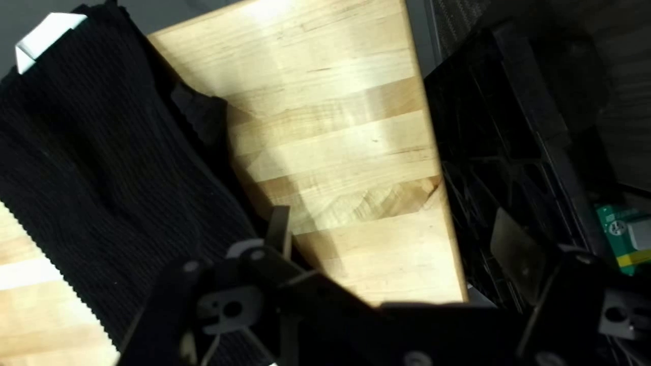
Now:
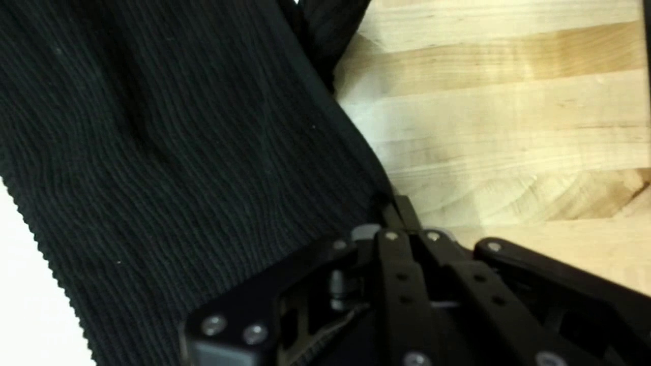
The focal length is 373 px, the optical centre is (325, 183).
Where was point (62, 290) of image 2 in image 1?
[84, 304]
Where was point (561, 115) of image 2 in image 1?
[376, 147]
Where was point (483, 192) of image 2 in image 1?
[336, 205]
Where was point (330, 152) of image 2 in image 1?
[224, 199]
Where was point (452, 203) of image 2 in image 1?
[318, 214]
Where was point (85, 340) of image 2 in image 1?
[106, 333]
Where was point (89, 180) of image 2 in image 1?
[84, 234]
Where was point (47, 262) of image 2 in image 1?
[71, 287]
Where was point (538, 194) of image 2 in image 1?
[370, 202]
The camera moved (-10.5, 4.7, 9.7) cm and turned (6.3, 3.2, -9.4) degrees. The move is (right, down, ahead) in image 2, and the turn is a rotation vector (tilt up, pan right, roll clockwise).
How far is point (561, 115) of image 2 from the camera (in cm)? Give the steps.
Same point in image 1: (376, 147)
Lens distortion: small
Corrected for the turn = (376, 147) rotated by (-6.3, -3.2, 9.4) degrees = (357, 195)
Shift in x = 357 − 561 = -204 px
Pixels from centre = 357 − 325 = 32 px
Depth = (focal length × move right − pixels from centre × move ahead) ÷ shift = (373 × (-10.5) − 32 × 9.7) ÷ (-204) = (-3916.5 − 310.4) ÷ (-204) = -4226.9 ÷ (-204) = 20.7 cm
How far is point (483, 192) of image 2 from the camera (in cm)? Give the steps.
Same point in image 1: (336, 205)
Lens distortion: small
Corrected for the turn = (336, 205) rotated by (-6.3, -3.2, 9.4) degrees = (308, 246)
Shift in x = 308 − 483 = -175 px
Pixels from centre = 308 − 325 = -17 px
Depth = (focal length × move right − pixels from centre × move ahead) ÷ shift = (373 × (-10.5) − (-17) × 9.7) ÷ (-175) = (-3916.5 − (-164.9)) ÷ (-175) = -3751.6 ÷ (-175) = 21.4 cm
